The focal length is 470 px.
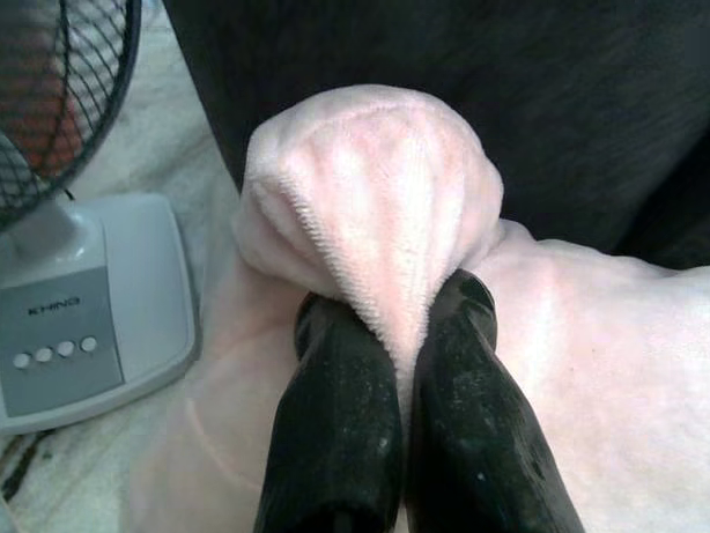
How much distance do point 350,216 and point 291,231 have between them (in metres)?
0.011

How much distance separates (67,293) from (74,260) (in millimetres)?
39

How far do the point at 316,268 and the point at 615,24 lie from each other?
128mm

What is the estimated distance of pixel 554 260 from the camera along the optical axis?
5.58 inches

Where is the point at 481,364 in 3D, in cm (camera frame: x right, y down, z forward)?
(1.7, 1.3, 6.3)

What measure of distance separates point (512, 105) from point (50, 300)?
0.442m

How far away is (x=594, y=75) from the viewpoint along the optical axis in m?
0.153

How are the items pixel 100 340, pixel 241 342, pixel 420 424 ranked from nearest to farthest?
pixel 420 424 → pixel 241 342 → pixel 100 340

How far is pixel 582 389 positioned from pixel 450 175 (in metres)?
0.059

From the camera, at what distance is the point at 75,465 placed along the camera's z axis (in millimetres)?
406

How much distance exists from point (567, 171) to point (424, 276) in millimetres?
134

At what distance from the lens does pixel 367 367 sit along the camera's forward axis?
63mm

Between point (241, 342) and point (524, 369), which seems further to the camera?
point (241, 342)

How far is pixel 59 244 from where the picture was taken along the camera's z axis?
18.33 inches

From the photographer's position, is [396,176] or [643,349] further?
[643,349]

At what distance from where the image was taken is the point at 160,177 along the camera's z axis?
0.581 metres

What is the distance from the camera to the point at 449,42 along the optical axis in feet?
0.463

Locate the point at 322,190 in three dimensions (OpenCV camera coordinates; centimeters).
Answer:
(-0.5, -1.2, 7.4)

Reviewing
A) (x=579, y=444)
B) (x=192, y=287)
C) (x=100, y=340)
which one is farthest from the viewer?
(x=192, y=287)

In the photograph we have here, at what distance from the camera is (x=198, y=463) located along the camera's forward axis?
0.378 feet

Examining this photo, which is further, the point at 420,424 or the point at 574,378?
the point at 574,378

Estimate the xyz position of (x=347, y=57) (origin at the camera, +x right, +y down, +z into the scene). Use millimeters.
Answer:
(-2, -67, 146)

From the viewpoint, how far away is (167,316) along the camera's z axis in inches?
17.58
